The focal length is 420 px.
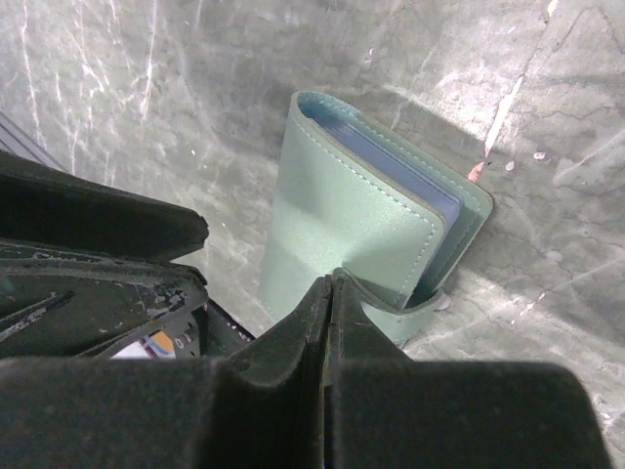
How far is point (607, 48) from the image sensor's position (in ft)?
0.311

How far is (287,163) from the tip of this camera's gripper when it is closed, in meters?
0.046

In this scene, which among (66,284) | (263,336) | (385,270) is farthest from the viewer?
(385,270)

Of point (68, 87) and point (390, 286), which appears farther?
point (68, 87)

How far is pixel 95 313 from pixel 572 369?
0.155 meters

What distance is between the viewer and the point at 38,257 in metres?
0.116

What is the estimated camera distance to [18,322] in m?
0.122

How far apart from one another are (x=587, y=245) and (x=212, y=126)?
17.6 centimetres

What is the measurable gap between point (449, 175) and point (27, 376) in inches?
4.87

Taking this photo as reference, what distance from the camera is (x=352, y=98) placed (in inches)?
6.00

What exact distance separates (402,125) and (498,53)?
0.039m

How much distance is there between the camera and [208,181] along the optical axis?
24.6 centimetres

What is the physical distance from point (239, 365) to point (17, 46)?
392mm

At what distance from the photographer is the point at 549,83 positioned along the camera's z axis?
107 millimetres

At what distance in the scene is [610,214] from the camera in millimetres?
110

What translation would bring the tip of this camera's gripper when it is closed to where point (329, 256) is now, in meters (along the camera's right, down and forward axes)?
(-0.001, -0.010, 0.007)

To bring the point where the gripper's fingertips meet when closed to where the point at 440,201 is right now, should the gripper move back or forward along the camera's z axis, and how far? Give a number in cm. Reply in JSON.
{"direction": "back", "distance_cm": 1.8}

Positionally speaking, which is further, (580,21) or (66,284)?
(66,284)

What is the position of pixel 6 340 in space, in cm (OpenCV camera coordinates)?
(-8.4, 2.9, 12.4)

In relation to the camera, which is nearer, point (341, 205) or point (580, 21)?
point (580, 21)

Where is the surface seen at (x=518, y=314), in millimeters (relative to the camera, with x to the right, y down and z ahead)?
(73, 28, 144)

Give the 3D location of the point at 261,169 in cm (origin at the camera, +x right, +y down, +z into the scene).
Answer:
(-2.4, -3.1, 20.8)

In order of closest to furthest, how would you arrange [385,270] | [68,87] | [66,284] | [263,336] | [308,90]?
[263,336], [66,284], [385,270], [308,90], [68,87]

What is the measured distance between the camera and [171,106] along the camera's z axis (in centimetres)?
23.7

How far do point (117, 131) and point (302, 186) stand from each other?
202mm

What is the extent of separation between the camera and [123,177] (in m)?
0.327

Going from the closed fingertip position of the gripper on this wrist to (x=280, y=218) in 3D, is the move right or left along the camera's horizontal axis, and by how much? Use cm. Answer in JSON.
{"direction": "left", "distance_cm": 2.0}
